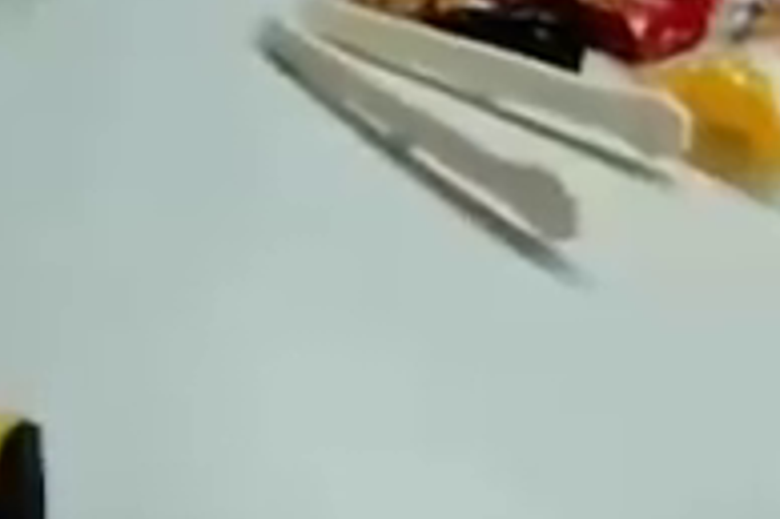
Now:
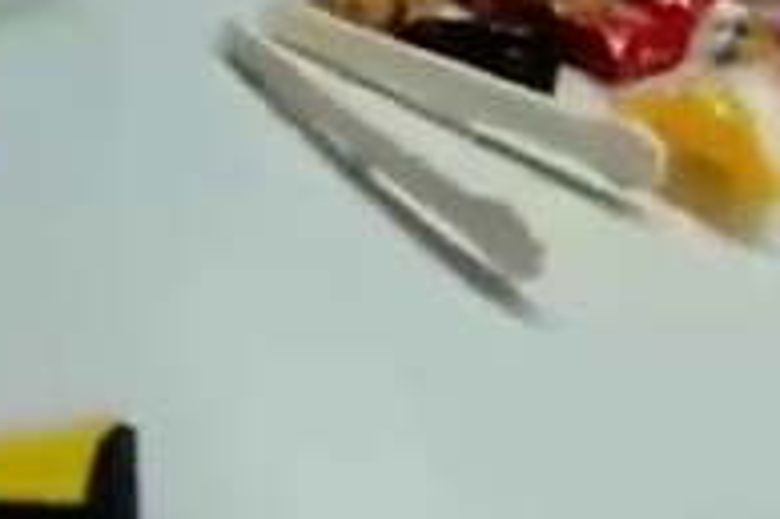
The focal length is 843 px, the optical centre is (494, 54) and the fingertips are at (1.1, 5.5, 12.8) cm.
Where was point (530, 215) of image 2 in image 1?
[564, 180]
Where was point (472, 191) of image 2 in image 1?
[509, 160]
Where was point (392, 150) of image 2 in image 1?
[430, 128]
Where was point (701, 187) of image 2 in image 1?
[724, 152]
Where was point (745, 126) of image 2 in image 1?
[763, 94]
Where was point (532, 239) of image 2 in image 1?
[568, 200]
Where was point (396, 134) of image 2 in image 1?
[432, 112]
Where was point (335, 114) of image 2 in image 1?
[373, 98]
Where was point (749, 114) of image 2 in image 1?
[766, 83]
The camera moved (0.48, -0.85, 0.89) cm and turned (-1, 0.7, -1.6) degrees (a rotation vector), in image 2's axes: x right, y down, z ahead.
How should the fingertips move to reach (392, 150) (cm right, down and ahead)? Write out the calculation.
In image 1: (430, 128)
Lens distortion: small
Without the rotation = (430, 128) rotated by (1, -0.7, 1.6) degrees = (418, 111)
Shift in y = 111 − 150 = -39 px
Pixels from centre = 111 − 54 = 57 px
Depth = (focal length × move down − pixels from centre × move ahead) / shift = (843 × (-0.85) − 57 × 0.89) / (-39) = (-716.55 − 50.73) / (-39) = -767.28 / (-39) = 19.7 cm
Right of the camera = (x − centre x) × depth / focal length = (392 − 494) × 19.7 / 843 = -2.4 cm
Down from the camera = (y − centre y) × depth / focal length = (150 − 54) × 19.7 / 843 = 2.2 cm
From the fingertips = (right, down, depth) − fingertips = (-2.4, 2.2, 19.7) − (1.1, 5.5, 12.8) = (-3.5, -3.3, 6.9) cm
Between the fingers? no
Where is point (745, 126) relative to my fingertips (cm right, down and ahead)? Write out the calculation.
In image 1: (763, 94)
Lens distortion: small
Without the rotation = (763, 94) rotated by (1, -0.7, 1.6) degrees = (750, 86)
Shift in y = 86 − 126 = -40 px
Pixels from centre = 86 − 54 = 32 px
Depth = (focal length × move down − pixels from centre × move ahead) / shift = (843 × (-0.85) − 32 × 0.89) / (-40) = (-716.55 − 28.48) / (-40) = -745.03 / (-40) = 18.6 cm
Right of the camera ≈ 5.7 cm
Down from the camera ≈ 1.7 cm
From the fingertips = (right, down, depth) − fingertips = (5.7, 1.7, 18.6) − (1.1, 5.5, 12.8) = (4.6, -3.8, 5.8) cm
Between the fingers? no
